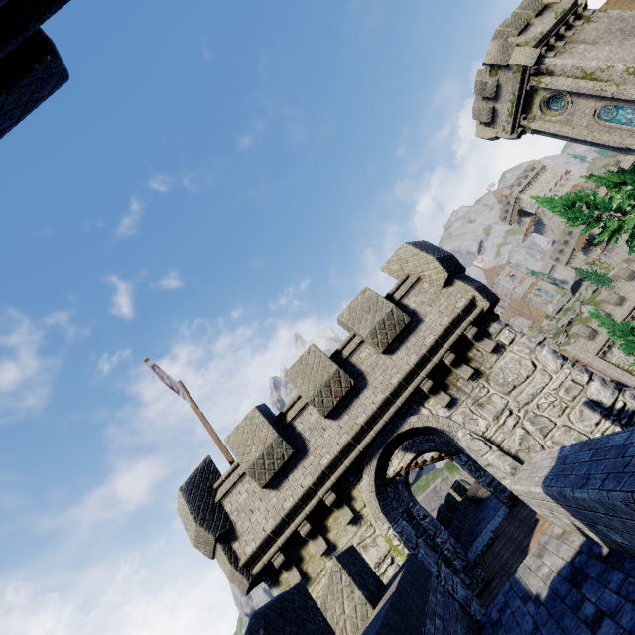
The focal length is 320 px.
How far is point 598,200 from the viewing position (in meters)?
27.8

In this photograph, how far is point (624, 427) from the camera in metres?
7.31

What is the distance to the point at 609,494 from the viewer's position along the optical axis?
114 inches

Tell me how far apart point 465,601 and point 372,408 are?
4.70m

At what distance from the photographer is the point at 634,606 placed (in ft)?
11.3

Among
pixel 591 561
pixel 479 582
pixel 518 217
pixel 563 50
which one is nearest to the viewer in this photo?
pixel 591 561

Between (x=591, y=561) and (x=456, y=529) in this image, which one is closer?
(x=591, y=561)

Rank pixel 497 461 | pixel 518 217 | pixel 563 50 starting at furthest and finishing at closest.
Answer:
pixel 518 217 → pixel 563 50 → pixel 497 461

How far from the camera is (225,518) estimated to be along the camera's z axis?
8891mm

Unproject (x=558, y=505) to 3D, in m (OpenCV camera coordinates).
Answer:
(3.64, 2.85, 4.81)

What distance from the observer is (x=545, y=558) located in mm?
6152

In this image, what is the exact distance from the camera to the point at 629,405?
7449 mm

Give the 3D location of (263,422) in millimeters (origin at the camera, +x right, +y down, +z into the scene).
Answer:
(-1579, 3057, 9273)

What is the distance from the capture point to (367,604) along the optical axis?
5406mm

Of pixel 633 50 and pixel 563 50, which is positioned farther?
pixel 563 50

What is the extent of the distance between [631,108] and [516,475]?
94.3 feet

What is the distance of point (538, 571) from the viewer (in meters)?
6.02

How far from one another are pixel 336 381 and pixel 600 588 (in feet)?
20.2

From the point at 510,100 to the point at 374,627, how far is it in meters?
34.9

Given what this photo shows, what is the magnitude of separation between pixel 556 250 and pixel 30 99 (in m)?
87.2

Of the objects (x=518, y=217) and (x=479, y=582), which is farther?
(x=518, y=217)

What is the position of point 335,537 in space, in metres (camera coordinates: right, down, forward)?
(0.48, 5.73, 8.28)

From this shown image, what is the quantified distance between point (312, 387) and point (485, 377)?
4.82 meters
